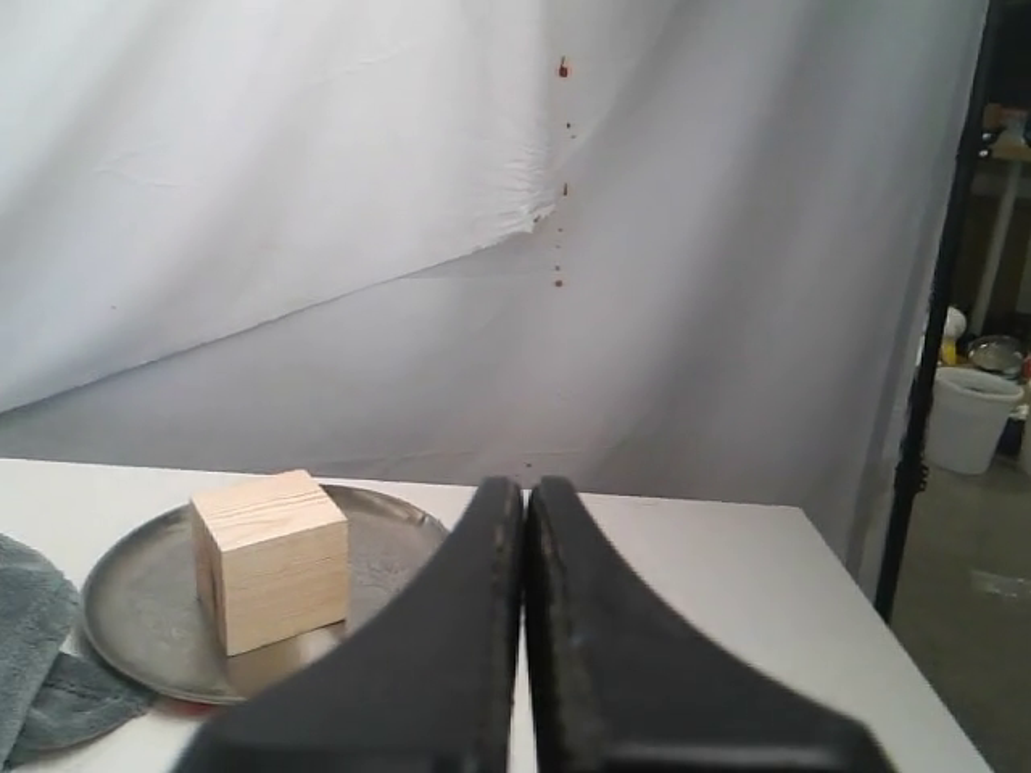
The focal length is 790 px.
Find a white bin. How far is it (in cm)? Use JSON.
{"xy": [978, 416], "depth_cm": 274.1}
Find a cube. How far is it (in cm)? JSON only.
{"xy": [269, 558], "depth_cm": 50.7}
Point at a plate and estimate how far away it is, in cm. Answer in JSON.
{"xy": [137, 604], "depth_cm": 54.9}
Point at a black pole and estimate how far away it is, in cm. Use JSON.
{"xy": [933, 322], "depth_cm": 99.6}
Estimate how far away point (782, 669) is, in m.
0.544
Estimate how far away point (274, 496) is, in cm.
55.1
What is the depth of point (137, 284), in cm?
95.8
